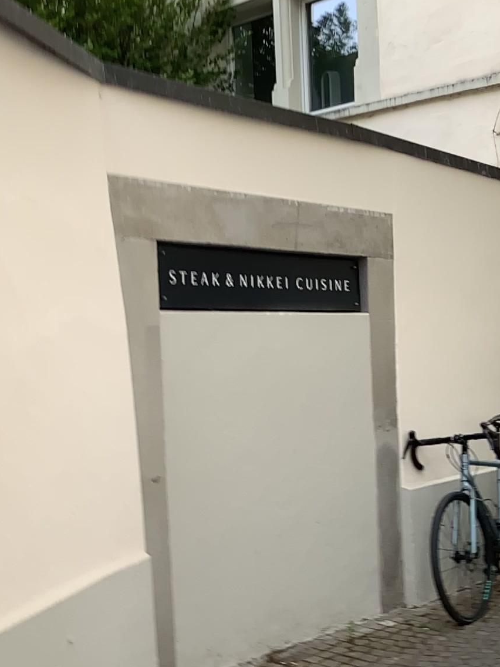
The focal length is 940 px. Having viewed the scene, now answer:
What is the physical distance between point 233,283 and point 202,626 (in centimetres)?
155

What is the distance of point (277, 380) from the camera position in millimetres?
4449

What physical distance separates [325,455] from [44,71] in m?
2.29

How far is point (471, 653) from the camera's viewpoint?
4260mm

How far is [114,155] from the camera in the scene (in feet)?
12.1

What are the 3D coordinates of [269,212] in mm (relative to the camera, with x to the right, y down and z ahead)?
(88, -556, 4405)

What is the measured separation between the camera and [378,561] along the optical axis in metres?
4.90

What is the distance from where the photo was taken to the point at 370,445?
489cm

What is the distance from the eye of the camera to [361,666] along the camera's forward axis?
13.4 feet

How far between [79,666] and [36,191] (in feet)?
5.24

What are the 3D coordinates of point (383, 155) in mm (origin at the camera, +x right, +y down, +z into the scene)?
(702, -932, 5024)

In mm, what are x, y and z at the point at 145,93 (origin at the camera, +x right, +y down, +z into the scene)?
(-422, -967, 3880)

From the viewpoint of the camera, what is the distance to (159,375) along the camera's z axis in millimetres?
3888

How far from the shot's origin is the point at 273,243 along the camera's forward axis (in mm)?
4435

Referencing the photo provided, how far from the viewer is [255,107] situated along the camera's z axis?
440 cm
